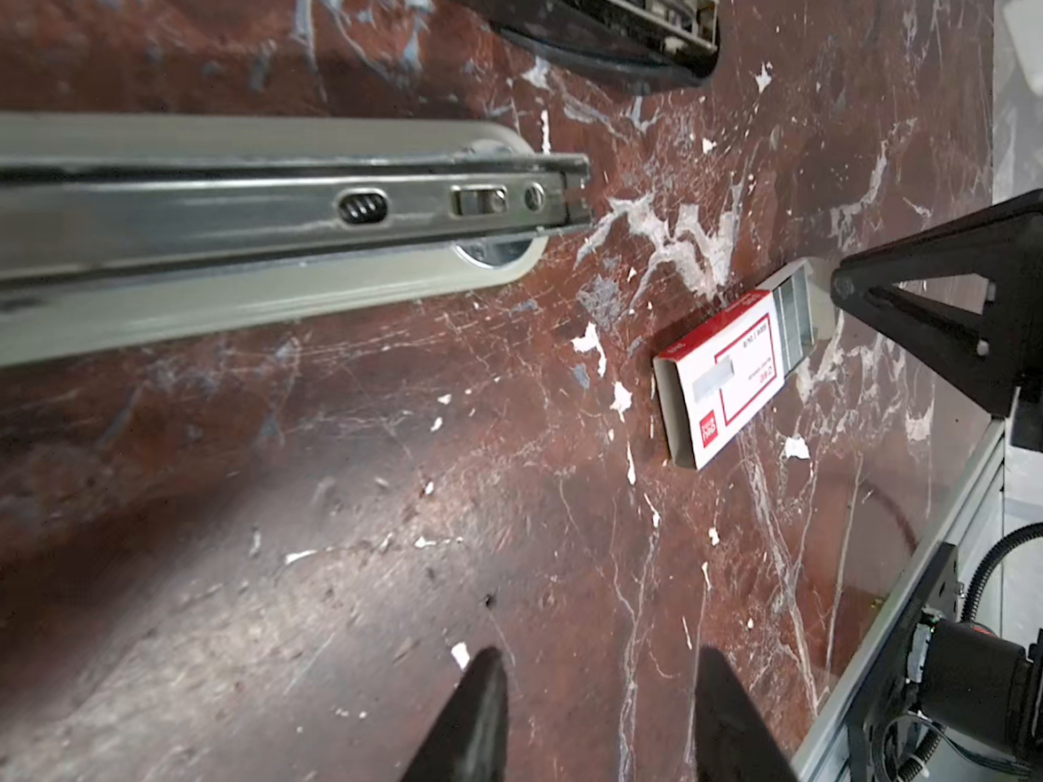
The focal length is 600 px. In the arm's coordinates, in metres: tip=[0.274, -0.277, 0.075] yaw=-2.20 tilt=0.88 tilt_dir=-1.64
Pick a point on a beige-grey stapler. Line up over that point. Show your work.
Beige-grey stapler: at (118, 245)
Going straight down, the gripper lands at: (387, 566)
Gap right in the image ~ -0.051 m
Gap up in the image ~ 0.064 m
Image right, in the arm's axes = (cos(yaw), sin(yaw)) = (cos(-2.20), sin(-2.20)) = (-0.589, -0.808)
Image up, in the arm's axes = (-sin(yaw), cos(yaw)) = (0.808, -0.589)
Move = gap right * image right + gap up * image up = -0.051 * (-0.589, -0.808) + 0.064 * (0.808, -0.589) = (0.082, 0.004) m
New position = tip + move = (0.274, -0.277) + (0.082, 0.004) = (0.356, -0.273) m
Distance to move = sqrt(0.082**2 + 0.004**2) = 0.082 m
Lined up before the move (within 0.02 m)? 0.082 >= 0.02, so no
